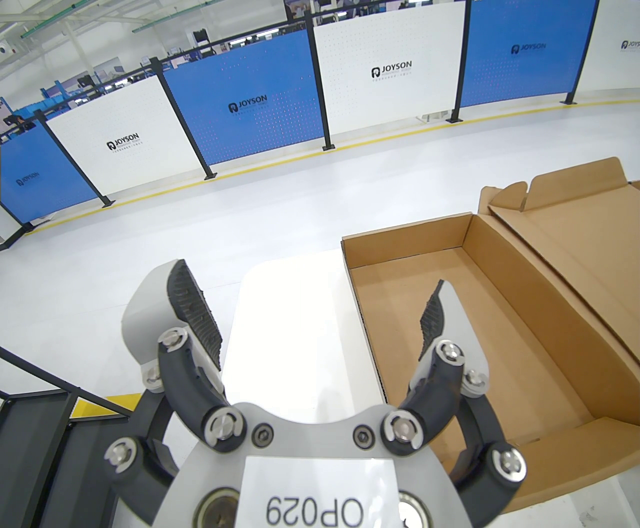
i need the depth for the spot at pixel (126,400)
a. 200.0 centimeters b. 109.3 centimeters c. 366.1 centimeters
b. 109.3 centimeters
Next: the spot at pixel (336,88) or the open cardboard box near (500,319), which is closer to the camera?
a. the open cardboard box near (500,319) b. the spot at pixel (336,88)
a. the open cardboard box near (500,319)
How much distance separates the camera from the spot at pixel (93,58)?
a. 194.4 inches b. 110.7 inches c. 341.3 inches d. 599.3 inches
b. 110.7 inches
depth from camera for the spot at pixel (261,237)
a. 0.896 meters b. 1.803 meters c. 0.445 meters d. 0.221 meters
b. 1.803 meters
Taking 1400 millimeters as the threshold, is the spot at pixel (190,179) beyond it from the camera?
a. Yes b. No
a. Yes
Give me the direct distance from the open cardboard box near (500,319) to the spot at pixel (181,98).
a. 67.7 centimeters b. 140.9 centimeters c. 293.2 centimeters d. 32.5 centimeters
c. 293.2 centimeters
